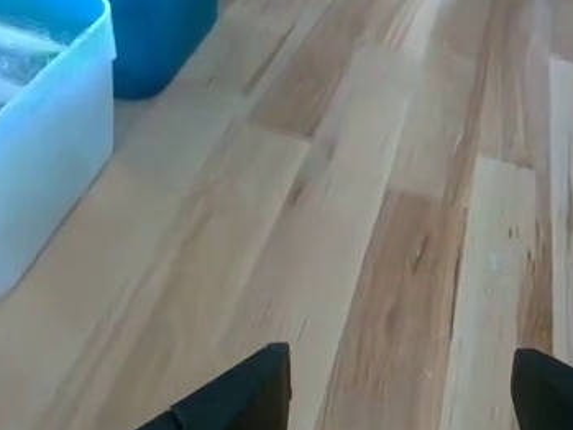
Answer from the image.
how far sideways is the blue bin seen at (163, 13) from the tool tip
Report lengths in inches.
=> 4.0 to the left
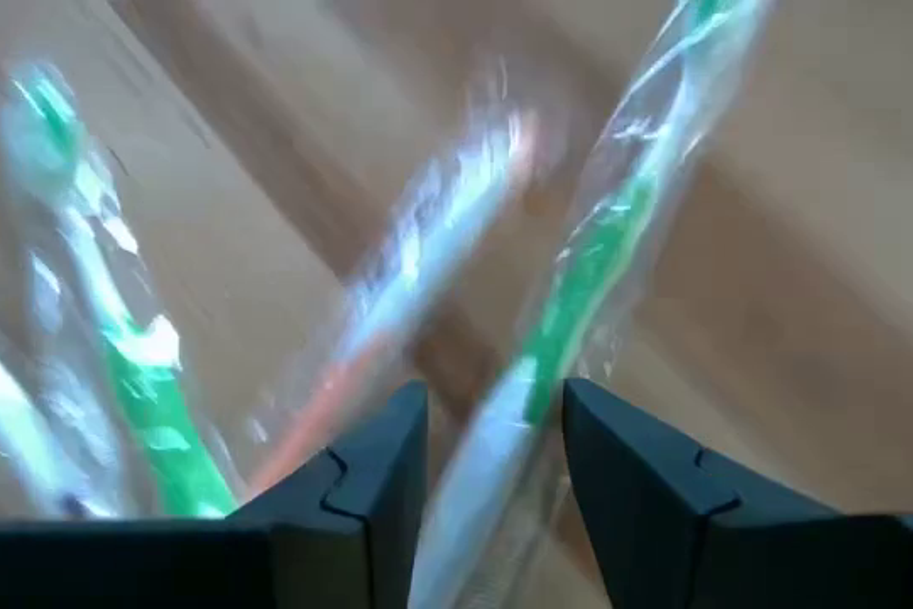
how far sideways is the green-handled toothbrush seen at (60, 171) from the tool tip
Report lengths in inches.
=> 4.3 to the left
